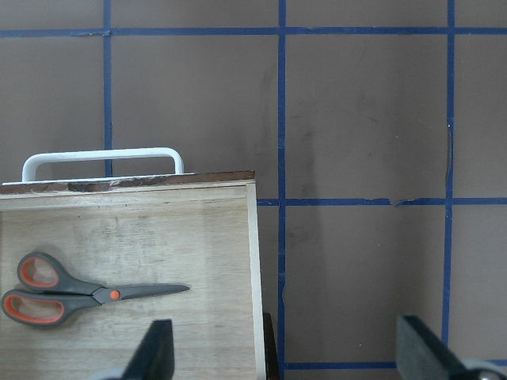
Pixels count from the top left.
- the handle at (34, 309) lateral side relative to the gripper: left
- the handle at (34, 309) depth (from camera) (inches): 16
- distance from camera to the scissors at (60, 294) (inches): 16
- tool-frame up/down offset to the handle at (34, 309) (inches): down: 4
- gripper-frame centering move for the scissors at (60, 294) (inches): left: 9, then down: 3
